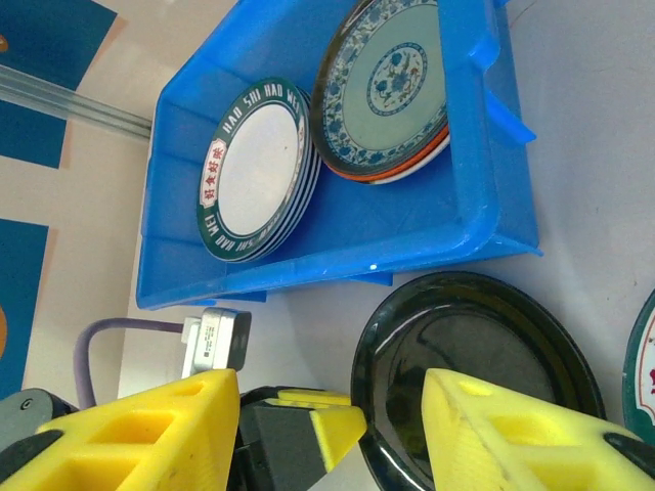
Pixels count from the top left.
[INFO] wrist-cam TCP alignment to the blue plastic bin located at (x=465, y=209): Right by 50 mm; up by 17 mm
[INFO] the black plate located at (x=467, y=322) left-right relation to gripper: Right
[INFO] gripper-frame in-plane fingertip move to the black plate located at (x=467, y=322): Right by 80 mm; down by 74 mm
